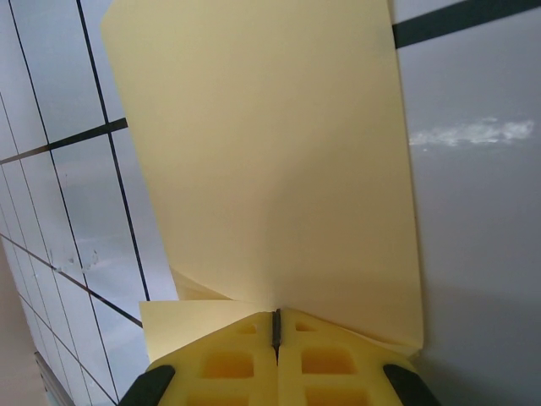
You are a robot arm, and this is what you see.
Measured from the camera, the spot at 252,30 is 7.6 cm away.
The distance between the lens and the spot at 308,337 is 7.4 cm.
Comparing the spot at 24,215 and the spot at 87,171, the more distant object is the spot at 24,215.
